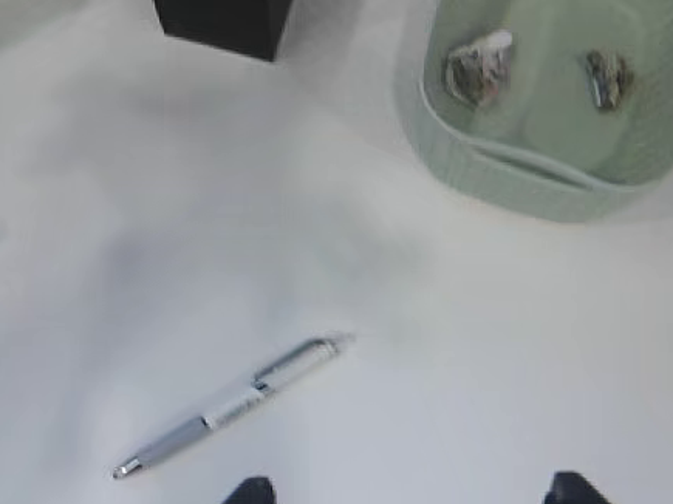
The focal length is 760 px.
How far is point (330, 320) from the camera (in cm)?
45.1
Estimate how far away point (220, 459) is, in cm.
42.5
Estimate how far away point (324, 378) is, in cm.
44.2
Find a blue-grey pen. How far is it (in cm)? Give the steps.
Position in the image: (245, 396)
Endpoints: (116, 478), (341, 335)
Size in the image = sqrt((341 - 116)^2 + (478 - 335)^2) = 267 px
Real size ≈ 14.5 cm
Depth = focal length * real size / size in the image = 760 * 14.5 / 267 = 41.3 cm
